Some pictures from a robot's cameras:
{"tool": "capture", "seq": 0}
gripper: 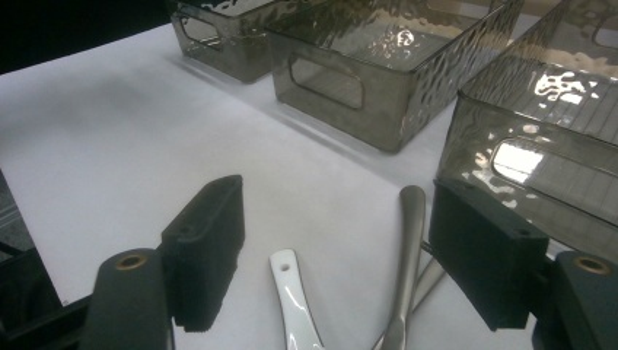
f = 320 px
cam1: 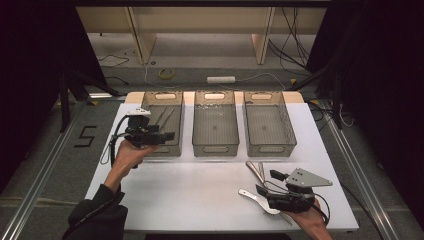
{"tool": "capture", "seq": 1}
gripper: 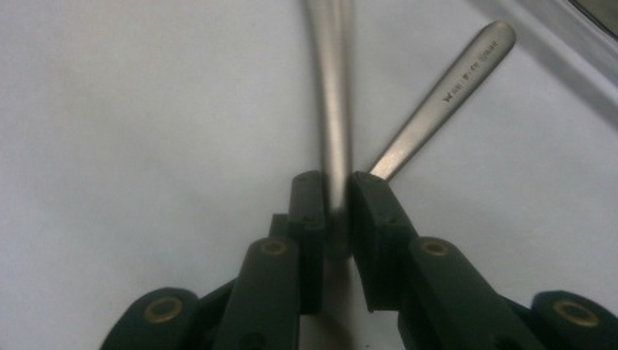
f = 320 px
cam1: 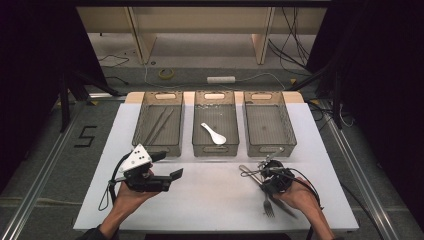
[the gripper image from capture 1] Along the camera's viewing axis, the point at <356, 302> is 4.6 inches out.
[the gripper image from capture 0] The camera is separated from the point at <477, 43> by 11.6 inches.
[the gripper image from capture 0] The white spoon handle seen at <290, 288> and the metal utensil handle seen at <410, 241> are 3.2 inches apart.
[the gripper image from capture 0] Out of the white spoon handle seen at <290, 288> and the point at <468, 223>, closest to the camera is the point at <468, 223>.
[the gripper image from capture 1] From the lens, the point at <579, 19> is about 4.6 inches away.
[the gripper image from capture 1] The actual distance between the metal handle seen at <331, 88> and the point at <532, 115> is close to 3.1 inches.
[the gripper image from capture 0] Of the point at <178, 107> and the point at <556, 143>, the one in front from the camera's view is the point at <556, 143>.
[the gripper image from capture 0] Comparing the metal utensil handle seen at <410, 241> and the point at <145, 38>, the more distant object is the point at <145, 38>.
